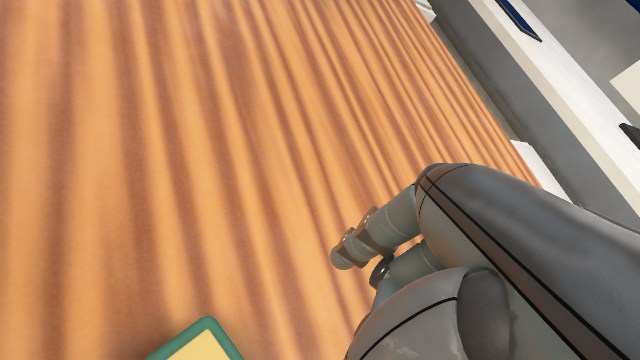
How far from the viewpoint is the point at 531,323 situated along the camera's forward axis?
0.226 ft

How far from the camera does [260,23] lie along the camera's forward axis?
0.60 metres

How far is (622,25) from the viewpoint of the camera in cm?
281.6

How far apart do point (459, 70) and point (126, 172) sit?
886 mm

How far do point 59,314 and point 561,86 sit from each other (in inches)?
78.36

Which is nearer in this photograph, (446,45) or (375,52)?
(375,52)

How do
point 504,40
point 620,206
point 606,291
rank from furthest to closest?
point 620,206 > point 504,40 > point 606,291

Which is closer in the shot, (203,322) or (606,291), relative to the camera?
(606,291)

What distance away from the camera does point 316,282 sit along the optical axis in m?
0.38

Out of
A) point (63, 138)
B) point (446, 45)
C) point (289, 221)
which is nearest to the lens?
point (63, 138)

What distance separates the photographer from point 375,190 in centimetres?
51.6

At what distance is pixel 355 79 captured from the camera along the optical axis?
0.66 m

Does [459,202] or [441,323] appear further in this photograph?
[459,202]

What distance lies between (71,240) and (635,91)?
168.3 centimetres

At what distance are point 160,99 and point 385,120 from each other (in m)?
0.36

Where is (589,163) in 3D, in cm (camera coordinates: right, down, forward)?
(201.5, -12.3, 295.8)

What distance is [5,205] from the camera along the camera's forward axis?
272 mm

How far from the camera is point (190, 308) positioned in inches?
11.86

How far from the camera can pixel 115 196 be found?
319 mm

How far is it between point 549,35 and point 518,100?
95.1 centimetres

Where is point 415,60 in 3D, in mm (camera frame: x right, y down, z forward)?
(210, -263, 870)

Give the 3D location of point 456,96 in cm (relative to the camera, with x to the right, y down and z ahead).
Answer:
(30.5, -18.6, 88.3)

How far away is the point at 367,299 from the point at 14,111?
1.152 ft
